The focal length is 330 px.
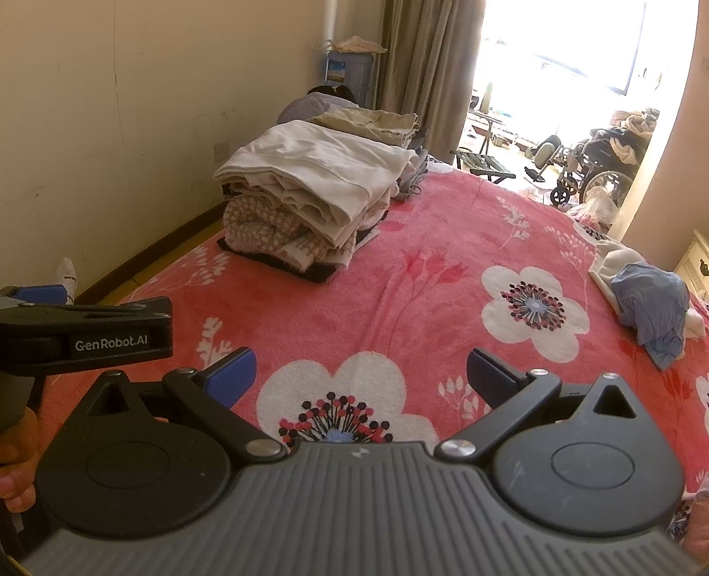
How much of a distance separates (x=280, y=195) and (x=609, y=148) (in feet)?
7.159

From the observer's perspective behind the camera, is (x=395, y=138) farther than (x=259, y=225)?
Yes

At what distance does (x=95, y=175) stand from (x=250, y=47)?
84.6 centimetres

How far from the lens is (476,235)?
27.03 inches

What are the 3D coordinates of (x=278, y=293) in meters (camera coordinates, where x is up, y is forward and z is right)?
(-0.011, 0.480, -0.122)

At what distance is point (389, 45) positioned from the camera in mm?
1486

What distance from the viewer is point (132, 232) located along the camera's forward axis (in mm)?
1058

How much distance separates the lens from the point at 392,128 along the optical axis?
0.757 meters

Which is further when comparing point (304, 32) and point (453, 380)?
point (304, 32)

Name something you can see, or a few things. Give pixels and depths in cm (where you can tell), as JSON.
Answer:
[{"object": "red floral bedspread", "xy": [421, 284], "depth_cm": 53.8}, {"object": "unfolded blue garment", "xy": [652, 306]}]

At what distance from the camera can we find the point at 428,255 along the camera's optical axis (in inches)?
23.63

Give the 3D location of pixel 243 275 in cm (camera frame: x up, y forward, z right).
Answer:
(1.5, 49.7, -18.5)

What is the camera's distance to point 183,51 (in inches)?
34.09

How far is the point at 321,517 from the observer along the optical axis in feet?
0.138

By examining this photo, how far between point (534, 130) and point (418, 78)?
1.765m

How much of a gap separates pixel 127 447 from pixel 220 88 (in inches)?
57.90

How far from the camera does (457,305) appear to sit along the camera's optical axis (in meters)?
0.515

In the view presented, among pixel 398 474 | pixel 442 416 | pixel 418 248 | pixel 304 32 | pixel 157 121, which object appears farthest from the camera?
pixel 304 32
